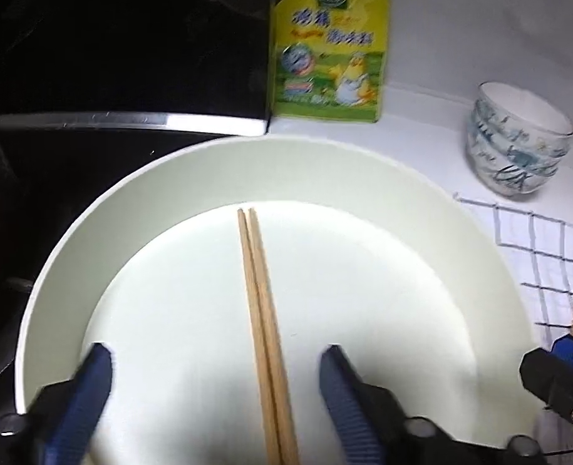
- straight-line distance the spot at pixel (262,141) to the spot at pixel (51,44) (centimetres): 28
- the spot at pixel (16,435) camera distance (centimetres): 6
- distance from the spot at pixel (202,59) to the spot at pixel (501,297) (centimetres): 33
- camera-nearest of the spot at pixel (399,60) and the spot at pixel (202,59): spot at pixel (202,59)
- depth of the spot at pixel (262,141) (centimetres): 27
